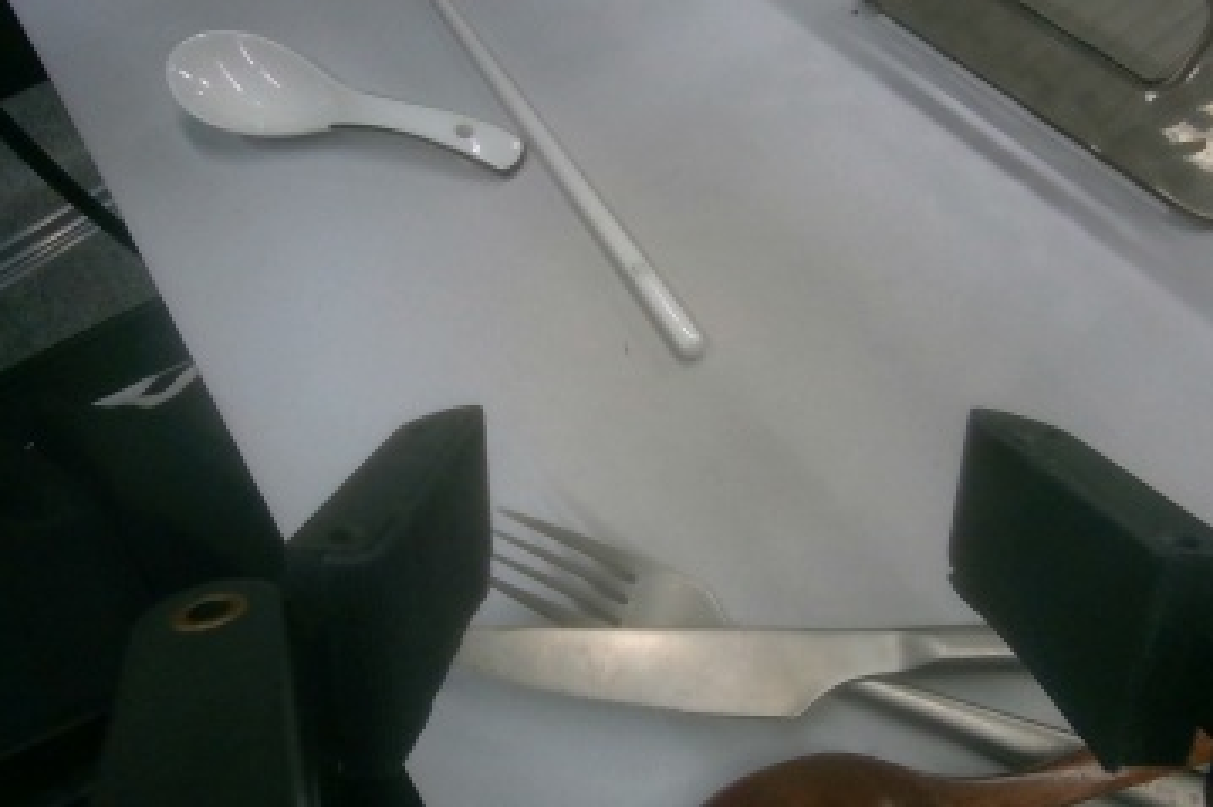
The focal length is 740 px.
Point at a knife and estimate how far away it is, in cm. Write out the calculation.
Pixel: (738, 673)
Endpoints: (736, 629), (736, 714)
Size in the image = 714 − 629 = 85 px
Actual size ≈ 1.9 cm
Distance from the camera = focal length × actual size ÷ size in the image = 740 × 1.9 ÷ 85 = 16.5 cm
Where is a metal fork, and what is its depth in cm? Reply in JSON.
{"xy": [623, 592], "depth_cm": 18.5}
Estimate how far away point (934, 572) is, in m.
0.186
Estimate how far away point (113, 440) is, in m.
0.279
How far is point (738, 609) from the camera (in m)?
0.186
